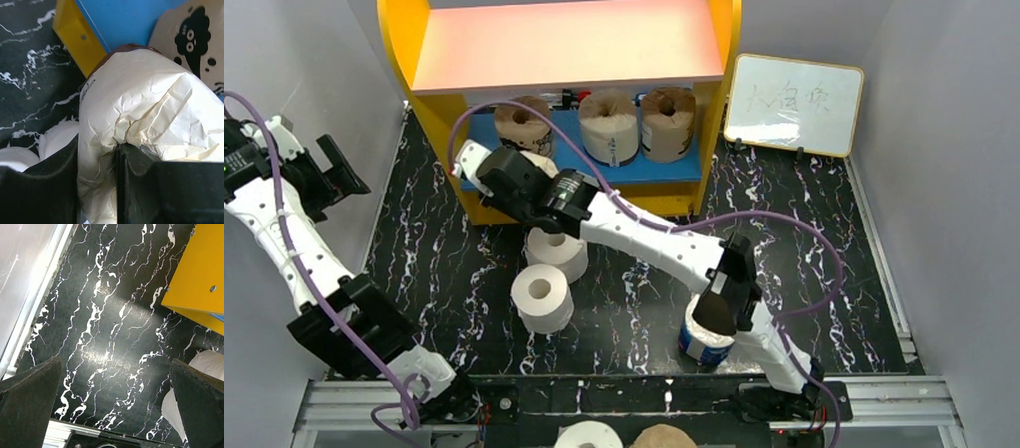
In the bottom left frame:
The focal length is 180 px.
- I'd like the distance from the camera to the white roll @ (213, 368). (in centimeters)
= 39.8
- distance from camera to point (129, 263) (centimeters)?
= 37.2
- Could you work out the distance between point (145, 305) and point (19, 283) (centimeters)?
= 24.9
